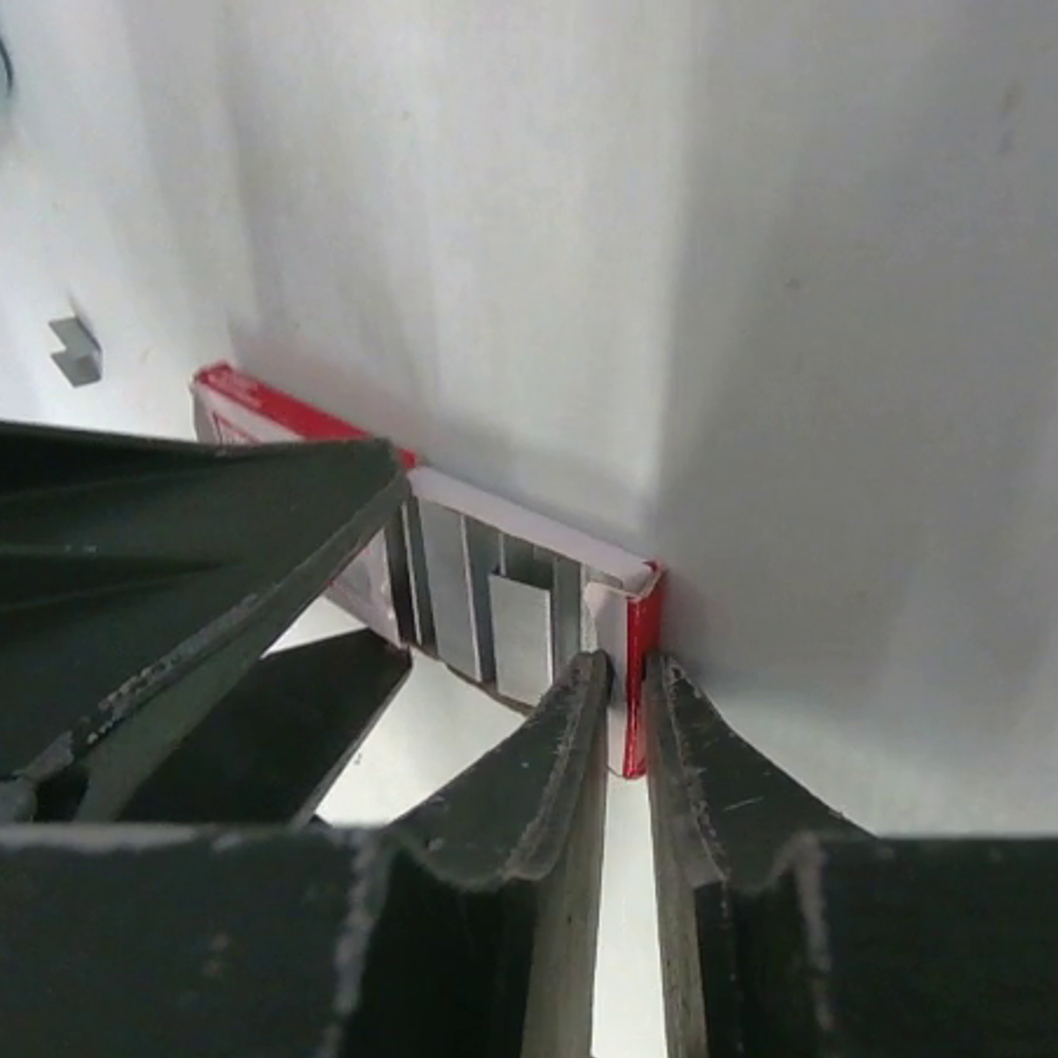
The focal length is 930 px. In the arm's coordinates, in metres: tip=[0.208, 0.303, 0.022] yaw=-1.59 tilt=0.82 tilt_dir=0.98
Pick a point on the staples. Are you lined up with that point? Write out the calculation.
Staples: pixel (518, 614)
Where the gripper would land if lowered vertically: (631, 642)
Error right in the image ~ -0.019 m
Error up in the image ~ 0.001 m
Image right, in the arm's axes = (cos(yaw), sin(yaw)) = (cos(-1.59), sin(-1.59)) = (-0.019, -1.000)
Image up, in the arm's axes = (-sin(yaw), cos(yaw)) = (1.000, -0.019)
Move = error right * image right + error up * image up = -0.019 * (-0.019, -1.000) + 0.001 * (1.000, -0.019) = (0.001, 0.019) m
New position = tip + move = (0.208, 0.303) + (0.001, 0.019) = (0.209, 0.322) m
Distance to move = sqrt(0.001**2 + 0.019**2) = 0.019 m
Lined up (within 0.02 m)? 0.019 < 0.02, so yes
